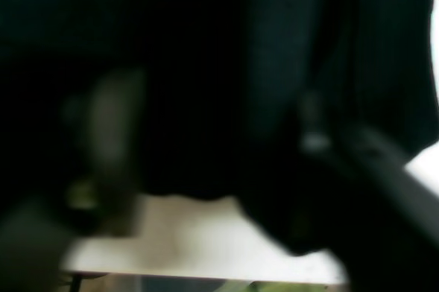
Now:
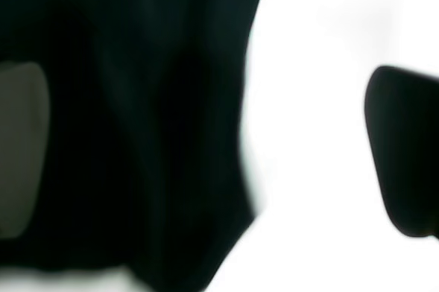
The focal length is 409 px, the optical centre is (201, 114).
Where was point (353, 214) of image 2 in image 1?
out of view
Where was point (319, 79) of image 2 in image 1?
out of view
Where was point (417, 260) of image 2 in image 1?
out of view
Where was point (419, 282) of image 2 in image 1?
out of view
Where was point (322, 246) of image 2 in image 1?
out of view
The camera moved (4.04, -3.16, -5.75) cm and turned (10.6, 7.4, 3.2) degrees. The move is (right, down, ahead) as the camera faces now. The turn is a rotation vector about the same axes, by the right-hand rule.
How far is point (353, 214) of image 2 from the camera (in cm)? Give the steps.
In image 1: out of view, so can't triangulate
Depth by eye ≈ 21.3 cm
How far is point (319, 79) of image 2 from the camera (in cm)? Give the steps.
In image 1: out of view, so can't triangulate
Depth by eye ≈ 20.0 cm
